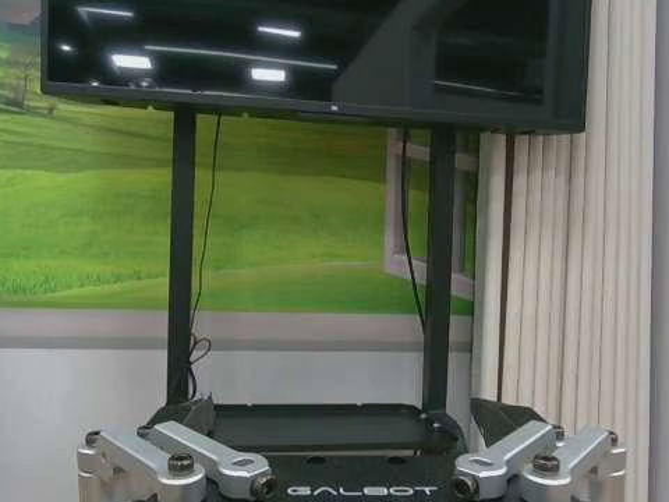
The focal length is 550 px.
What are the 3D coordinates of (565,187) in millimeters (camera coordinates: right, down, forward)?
(470, -128, 1132)

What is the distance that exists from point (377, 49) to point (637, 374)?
84.2 centimetres

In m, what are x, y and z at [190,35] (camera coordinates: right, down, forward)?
(-0.239, -0.356, 0.915)

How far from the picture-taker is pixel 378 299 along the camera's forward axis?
1211mm

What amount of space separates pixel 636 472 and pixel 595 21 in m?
0.92

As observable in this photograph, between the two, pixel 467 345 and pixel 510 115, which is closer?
pixel 510 115

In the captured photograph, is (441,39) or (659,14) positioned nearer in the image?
(441,39)

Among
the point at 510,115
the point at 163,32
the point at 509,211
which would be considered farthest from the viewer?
the point at 509,211

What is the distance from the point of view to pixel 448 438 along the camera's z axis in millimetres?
957

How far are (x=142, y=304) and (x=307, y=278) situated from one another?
35.5 centimetres

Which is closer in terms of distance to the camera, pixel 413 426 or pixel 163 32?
pixel 163 32

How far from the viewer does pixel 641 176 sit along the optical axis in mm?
1149

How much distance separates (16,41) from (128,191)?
0.38 m

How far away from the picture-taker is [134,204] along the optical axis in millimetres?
1141

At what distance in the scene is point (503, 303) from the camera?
1122mm

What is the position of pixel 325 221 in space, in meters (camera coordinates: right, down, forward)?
(-0.020, -0.064, 1.198)

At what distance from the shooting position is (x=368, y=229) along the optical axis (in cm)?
121.1

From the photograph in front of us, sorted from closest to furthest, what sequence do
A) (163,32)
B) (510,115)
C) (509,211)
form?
(163,32), (510,115), (509,211)

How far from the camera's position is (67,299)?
1118 millimetres

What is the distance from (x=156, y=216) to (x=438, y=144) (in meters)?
0.60

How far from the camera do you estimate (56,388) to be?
3.647 feet

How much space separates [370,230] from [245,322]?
1.108 ft

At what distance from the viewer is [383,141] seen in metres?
1.22
